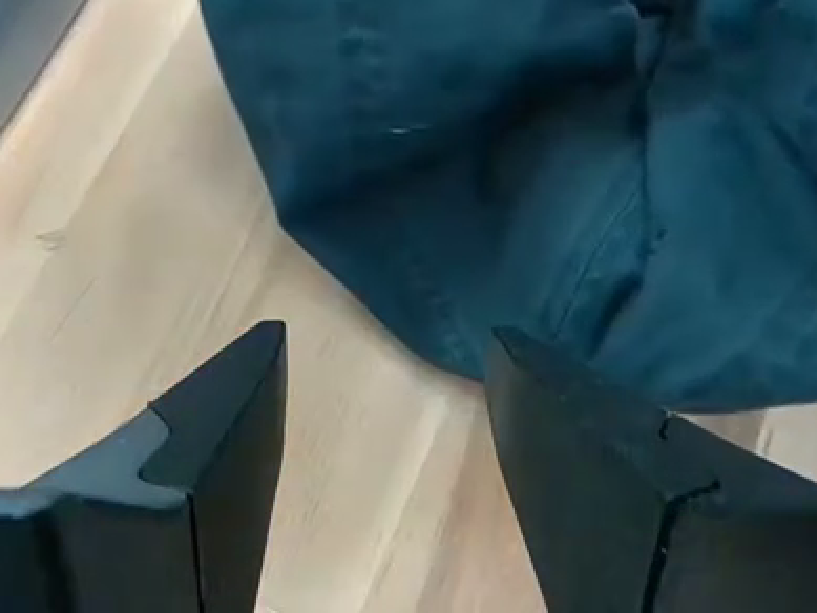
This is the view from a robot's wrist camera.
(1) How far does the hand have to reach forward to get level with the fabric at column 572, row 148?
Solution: 9.1 cm forward.
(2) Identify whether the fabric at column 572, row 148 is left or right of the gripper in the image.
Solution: Should be right.
